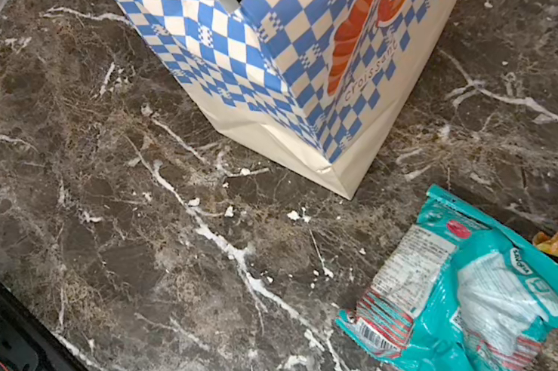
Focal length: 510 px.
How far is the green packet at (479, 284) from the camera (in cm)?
35.8
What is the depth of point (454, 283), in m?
0.35
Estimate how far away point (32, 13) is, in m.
0.67
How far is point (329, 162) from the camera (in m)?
0.36
